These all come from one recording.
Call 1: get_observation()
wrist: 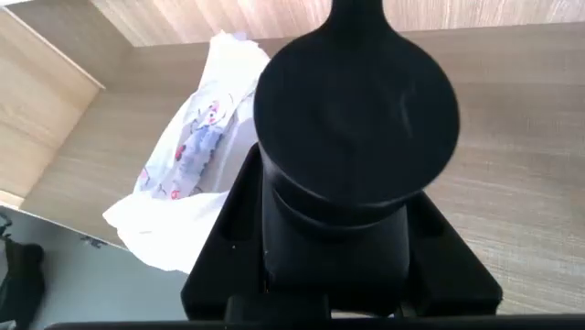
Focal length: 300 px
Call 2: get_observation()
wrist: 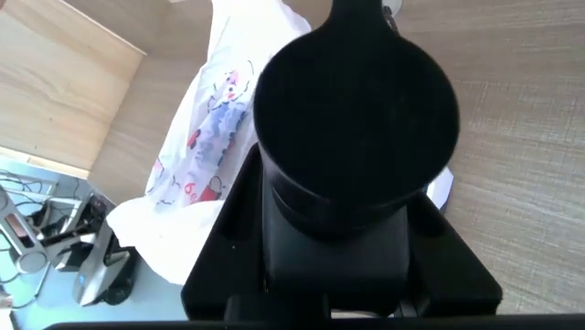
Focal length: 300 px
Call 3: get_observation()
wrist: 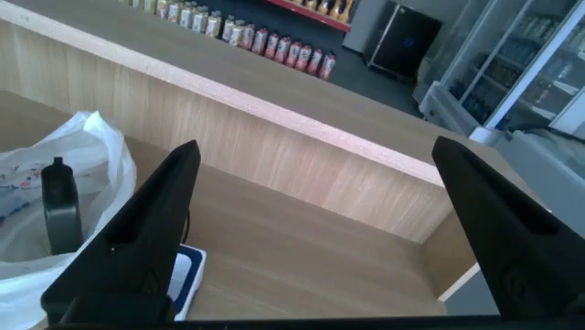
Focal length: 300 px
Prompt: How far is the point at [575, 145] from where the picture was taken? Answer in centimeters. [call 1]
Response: 31.5

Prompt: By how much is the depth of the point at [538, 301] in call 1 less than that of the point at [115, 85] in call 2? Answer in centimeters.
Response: 40.1

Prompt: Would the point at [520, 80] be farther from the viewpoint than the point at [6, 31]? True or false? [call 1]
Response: False

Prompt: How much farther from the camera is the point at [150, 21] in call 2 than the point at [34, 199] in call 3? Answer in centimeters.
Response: 24.6

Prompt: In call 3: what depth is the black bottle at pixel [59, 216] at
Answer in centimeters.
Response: 32.3

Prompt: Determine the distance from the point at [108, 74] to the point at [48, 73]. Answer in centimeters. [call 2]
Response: 10.9

